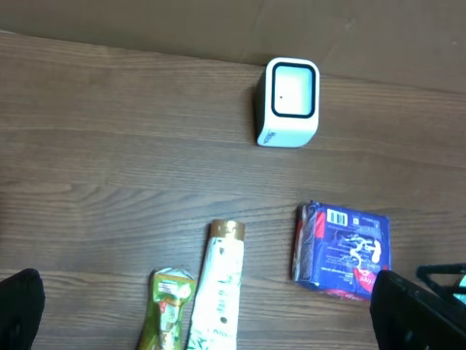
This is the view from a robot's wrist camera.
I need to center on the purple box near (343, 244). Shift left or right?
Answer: right
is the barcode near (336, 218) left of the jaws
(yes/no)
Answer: No.
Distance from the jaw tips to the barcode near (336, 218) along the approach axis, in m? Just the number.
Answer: 0.309
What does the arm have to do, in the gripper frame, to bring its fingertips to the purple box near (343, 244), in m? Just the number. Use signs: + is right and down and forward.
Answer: 0.193, 0.206, 0.281
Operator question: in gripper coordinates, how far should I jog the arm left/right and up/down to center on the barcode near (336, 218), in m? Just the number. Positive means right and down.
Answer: 0.189, 0.181
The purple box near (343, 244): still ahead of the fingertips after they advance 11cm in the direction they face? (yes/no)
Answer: Yes.
